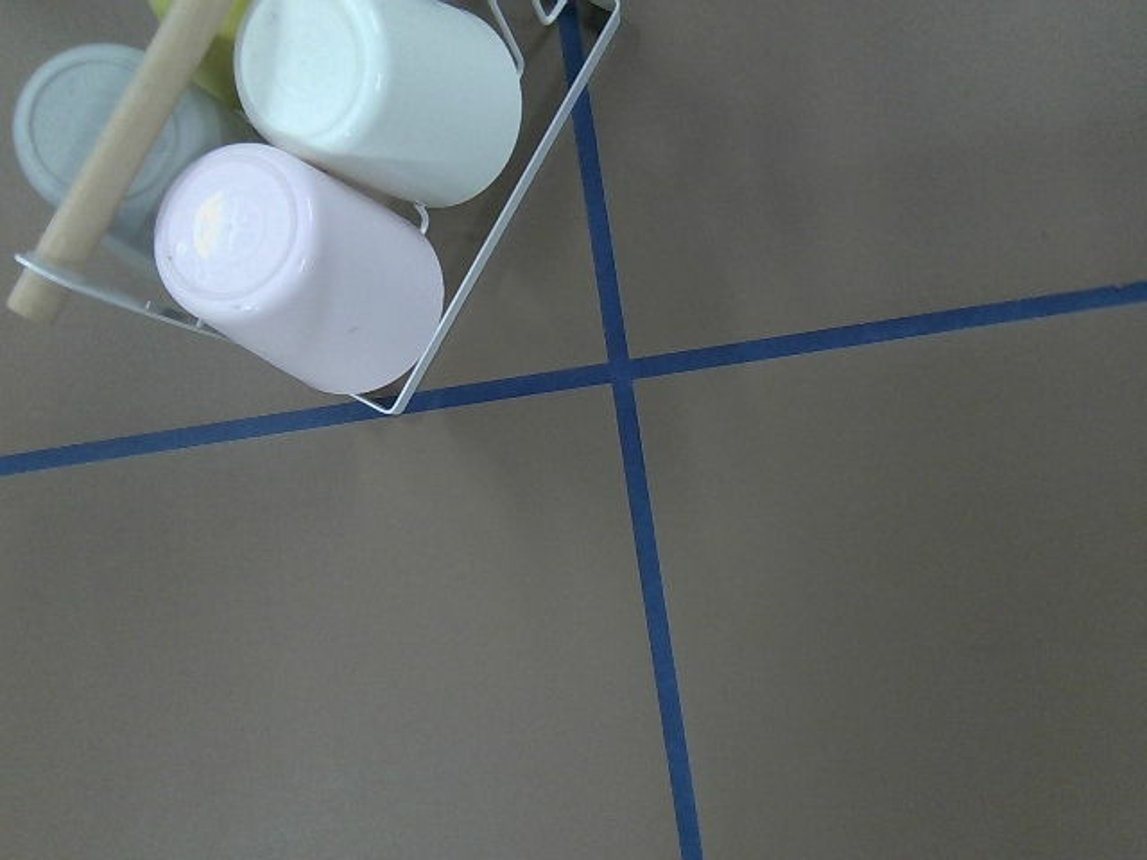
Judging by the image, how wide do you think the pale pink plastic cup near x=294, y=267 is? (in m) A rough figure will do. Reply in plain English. Somewhere near 0.06 m.
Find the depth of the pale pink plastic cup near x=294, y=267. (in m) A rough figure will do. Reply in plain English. About 0.25 m.
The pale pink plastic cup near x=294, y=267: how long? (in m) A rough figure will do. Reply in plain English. It measures roughly 0.10 m.
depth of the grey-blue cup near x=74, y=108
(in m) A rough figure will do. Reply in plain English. Approximately 0.26 m.
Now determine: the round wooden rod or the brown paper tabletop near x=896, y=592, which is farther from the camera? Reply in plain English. The brown paper tabletop, it's more distant.
